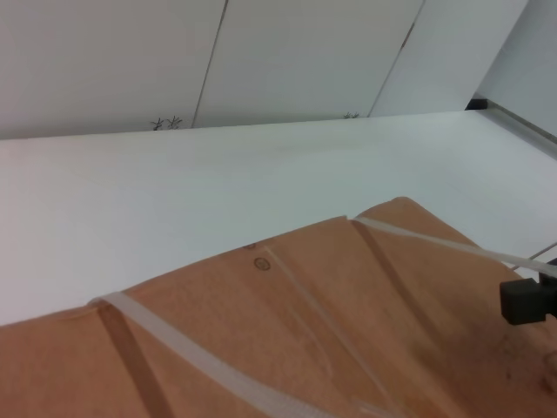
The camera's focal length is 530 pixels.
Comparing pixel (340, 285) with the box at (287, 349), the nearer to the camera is the box at (287, 349).
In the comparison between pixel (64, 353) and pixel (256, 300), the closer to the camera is pixel (64, 353).
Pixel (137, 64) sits 0.515 metres from the camera.
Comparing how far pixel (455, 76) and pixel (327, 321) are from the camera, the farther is pixel (455, 76).
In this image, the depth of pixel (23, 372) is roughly 0.292 metres.
